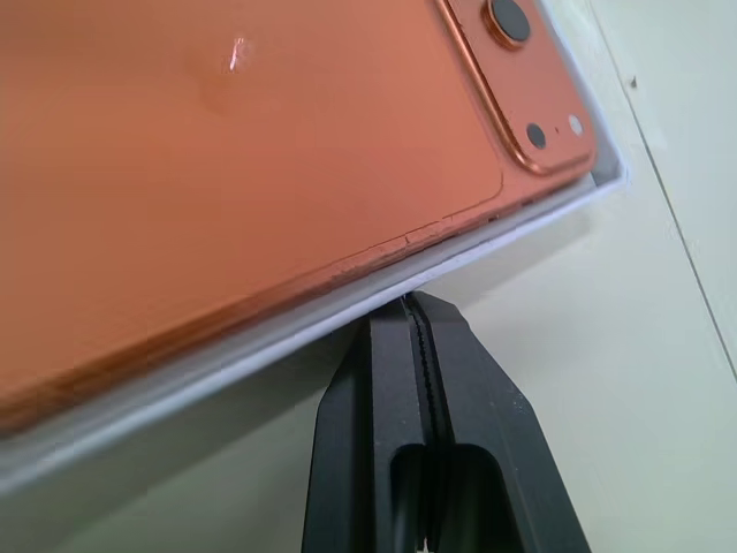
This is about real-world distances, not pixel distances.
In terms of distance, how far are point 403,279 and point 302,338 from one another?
23 millimetres

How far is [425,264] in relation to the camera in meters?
0.09

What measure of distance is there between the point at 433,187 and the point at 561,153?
0.05 meters

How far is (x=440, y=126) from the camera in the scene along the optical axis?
9.9cm

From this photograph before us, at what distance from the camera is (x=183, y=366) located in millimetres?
68

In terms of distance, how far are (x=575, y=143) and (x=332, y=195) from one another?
78 mm

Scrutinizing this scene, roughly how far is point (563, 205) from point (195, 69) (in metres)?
0.10

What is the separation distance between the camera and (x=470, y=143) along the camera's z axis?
103 mm

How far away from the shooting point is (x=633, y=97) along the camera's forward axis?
0.716 feet

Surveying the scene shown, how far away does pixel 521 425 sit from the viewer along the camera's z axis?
0.06m

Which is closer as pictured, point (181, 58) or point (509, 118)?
point (181, 58)

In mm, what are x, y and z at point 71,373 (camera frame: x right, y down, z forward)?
(-38, 13, 58)

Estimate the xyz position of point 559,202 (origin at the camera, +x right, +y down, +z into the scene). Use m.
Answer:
(0.054, -0.020, 0.124)

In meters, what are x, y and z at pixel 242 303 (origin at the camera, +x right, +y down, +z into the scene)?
(-0.018, 0.004, 0.068)

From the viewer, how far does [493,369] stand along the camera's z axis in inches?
2.73

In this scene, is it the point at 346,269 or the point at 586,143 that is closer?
the point at 346,269

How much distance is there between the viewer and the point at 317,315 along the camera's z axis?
7.8 centimetres

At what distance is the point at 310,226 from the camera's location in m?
0.08

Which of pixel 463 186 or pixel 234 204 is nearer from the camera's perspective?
pixel 234 204

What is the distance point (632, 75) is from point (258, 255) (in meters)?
0.24
